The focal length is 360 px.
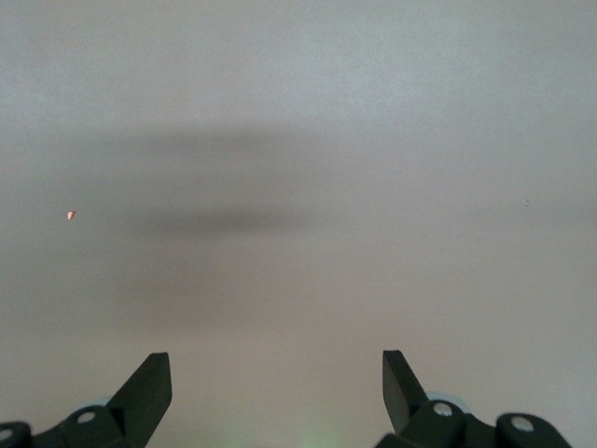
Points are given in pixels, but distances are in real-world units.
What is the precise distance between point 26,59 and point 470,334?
74.3 cm

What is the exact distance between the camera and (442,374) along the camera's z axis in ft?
2.008

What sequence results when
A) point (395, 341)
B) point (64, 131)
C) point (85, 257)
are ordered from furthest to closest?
point (395, 341) > point (85, 257) > point (64, 131)

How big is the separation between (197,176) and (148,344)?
11.67 inches

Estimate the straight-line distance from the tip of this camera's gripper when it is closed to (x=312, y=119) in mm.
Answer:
369

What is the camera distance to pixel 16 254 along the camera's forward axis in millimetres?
532

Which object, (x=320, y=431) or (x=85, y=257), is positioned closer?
(x=85, y=257)

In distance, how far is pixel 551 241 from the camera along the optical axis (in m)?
0.533

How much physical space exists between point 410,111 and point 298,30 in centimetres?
17.6

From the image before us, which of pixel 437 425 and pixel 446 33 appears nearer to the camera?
pixel 437 425

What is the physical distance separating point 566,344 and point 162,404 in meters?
0.685

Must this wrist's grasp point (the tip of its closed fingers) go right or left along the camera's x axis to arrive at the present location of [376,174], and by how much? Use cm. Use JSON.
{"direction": "right", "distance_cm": 11.5}

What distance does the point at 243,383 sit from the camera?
0.614 meters

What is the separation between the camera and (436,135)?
482 mm

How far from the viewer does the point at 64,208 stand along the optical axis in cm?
51.1

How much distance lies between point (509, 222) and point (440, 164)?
140mm

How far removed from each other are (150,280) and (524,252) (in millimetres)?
567

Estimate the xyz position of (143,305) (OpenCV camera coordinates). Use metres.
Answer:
(-0.247, 0.126, 0.563)

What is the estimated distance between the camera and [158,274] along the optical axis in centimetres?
54.5

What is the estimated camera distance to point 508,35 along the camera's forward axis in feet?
1.453

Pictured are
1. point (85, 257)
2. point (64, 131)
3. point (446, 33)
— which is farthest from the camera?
point (85, 257)

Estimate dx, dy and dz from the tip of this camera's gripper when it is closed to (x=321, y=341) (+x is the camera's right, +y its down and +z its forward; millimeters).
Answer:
(44, 128, 423)

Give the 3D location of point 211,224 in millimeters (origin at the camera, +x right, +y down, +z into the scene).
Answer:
(-129, -1, 520)

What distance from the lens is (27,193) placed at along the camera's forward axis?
50.3 centimetres

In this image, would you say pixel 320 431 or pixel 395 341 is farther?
pixel 320 431

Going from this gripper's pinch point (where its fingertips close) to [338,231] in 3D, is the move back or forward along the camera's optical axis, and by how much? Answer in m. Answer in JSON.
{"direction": "forward", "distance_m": 0.361}

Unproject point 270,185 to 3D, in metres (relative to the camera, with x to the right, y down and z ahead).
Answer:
(-0.043, -0.056, 0.502)
